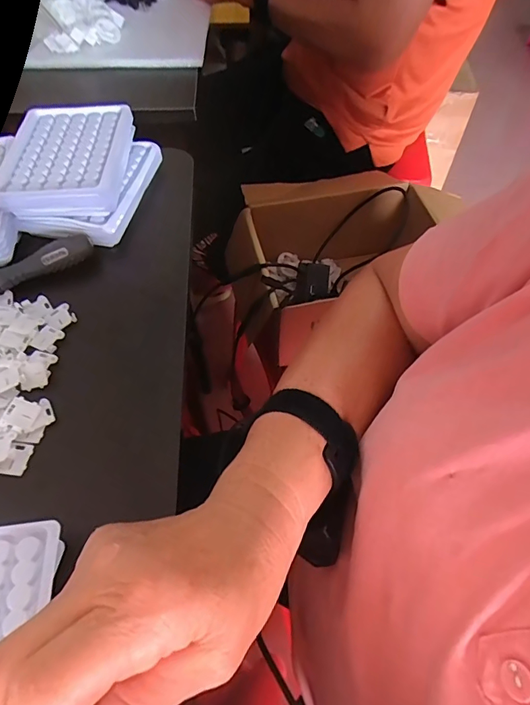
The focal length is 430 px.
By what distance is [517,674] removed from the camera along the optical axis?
0.537 feet

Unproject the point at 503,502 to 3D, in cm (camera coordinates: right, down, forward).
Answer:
(9.8, 6.1, 17.9)

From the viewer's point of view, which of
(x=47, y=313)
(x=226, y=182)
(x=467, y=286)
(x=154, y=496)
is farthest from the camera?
(x=226, y=182)

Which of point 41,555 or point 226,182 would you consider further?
point 226,182

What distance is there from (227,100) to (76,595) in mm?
1079

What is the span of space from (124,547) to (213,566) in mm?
36

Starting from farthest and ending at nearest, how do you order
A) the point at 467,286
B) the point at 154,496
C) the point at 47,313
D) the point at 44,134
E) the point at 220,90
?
the point at 220,90 > the point at 44,134 > the point at 47,313 > the point at 154,496 > the point at 467,286

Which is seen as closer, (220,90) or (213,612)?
(213,612)

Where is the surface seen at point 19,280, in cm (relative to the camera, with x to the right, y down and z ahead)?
(-20.1, -5.9, 35.5)

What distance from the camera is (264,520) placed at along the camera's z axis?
0.695ft

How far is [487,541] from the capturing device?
181 millimetres

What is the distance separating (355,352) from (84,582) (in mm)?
205

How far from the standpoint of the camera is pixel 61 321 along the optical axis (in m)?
0.338

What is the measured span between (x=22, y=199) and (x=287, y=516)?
327mm

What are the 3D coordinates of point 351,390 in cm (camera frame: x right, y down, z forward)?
(5.7, 2.5, 28.2)

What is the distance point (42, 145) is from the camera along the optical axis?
0.388 meters

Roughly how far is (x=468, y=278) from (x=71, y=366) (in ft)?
0.897

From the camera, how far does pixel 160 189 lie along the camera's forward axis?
434 mm

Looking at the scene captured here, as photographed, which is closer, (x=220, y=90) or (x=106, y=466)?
(x=106, y=466)

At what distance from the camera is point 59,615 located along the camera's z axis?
161 mm

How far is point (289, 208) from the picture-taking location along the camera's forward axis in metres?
0.670

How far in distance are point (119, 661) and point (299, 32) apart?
73.6 centimetres

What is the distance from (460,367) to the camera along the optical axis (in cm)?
21.6
